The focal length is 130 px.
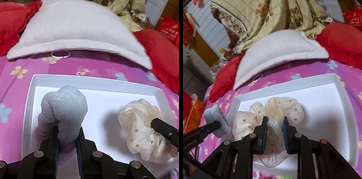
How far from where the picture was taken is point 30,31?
25.9cm

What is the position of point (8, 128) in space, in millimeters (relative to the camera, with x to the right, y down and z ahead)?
(-132, 63, 169)

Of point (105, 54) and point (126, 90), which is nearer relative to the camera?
point (126, 90)

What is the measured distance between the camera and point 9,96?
0.204 m

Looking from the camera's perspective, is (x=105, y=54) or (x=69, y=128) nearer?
(x=69, y=128)

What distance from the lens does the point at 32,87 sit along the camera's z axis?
0.211 meters

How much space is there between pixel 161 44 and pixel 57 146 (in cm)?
54.1

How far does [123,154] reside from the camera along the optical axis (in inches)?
8.10

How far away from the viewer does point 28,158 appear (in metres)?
0.061

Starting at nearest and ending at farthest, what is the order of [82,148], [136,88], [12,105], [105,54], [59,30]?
[82,148], [12,105], [59,30], [136,88], [105,54]

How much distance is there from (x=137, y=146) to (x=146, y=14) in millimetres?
1239

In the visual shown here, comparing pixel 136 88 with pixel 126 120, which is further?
pixel 136 88

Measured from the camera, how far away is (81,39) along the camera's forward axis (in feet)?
0.962

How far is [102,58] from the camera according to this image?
1.204 ft

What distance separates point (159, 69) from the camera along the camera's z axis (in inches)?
16.36

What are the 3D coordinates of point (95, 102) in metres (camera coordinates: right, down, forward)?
(0.012, 0.026, 0.255)

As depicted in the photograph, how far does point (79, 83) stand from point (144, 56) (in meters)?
0.253

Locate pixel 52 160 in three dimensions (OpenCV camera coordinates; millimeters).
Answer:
(-22, 44, 68)

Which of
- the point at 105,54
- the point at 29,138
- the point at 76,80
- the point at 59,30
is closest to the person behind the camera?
the point at 29,138

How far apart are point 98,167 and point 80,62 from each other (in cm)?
28.4

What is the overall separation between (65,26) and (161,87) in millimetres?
355

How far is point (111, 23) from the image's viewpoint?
329 mm

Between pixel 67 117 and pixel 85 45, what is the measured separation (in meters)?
0.241
